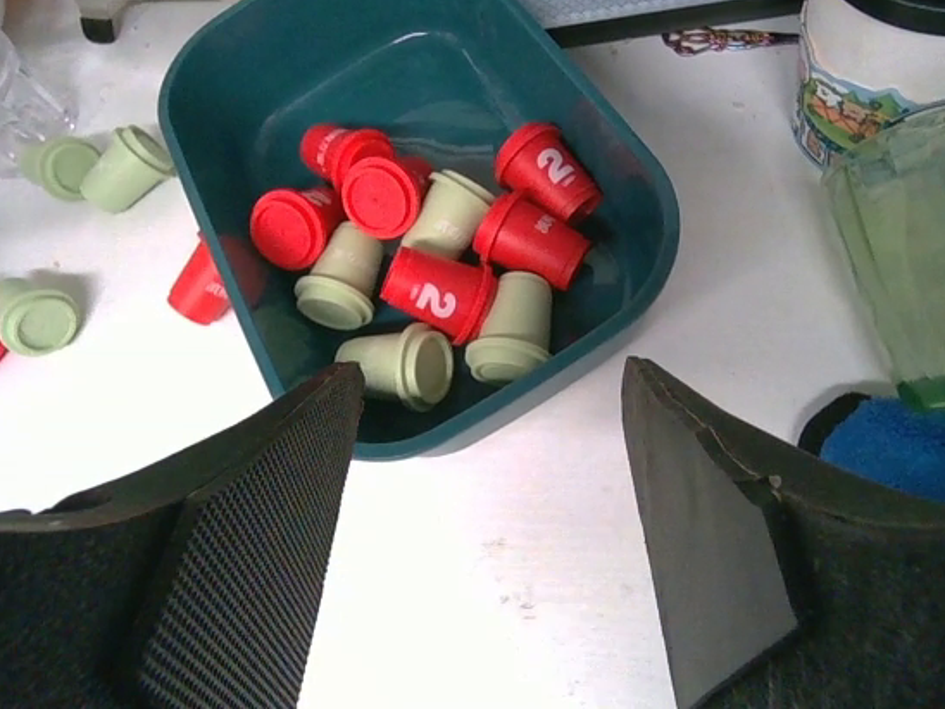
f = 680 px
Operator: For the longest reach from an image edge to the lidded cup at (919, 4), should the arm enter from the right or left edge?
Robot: left
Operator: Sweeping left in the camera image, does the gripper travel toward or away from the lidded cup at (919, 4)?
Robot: away from
